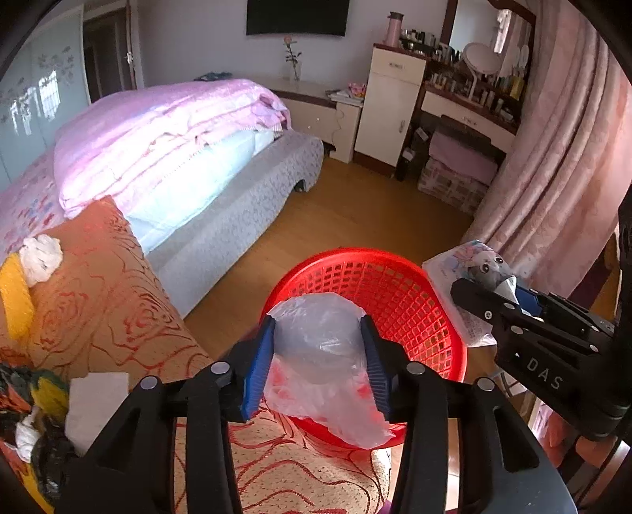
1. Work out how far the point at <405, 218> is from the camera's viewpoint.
115.7 centimetres
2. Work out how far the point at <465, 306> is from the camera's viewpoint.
13.4 centimetres
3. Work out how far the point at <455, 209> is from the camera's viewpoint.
126.4 centimetres
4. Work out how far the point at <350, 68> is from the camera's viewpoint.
126.3 centimetres
